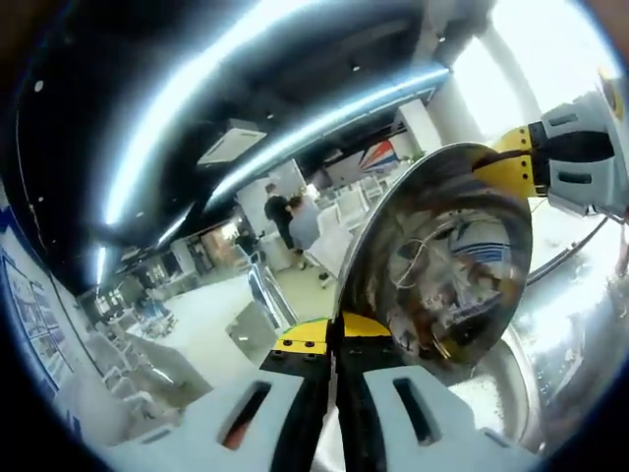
larger camera distance the steel bowl located at (442, 265) or the spot at pixel (149, 234) = The spot at pixel (149, 234)
the spot at pixel (442, 183)/the spot at pixel (179, 276) farther from lens = The spot at pixel (179, 276)
closer to camera (the spot at pixel (394, 199) vs the spot at pixel (231, 168)) = The spot at pixel (394, 199)
line length the spot at pixel (179, 276) to the steel bowl located at (442, 265) = 598.7 centimeters
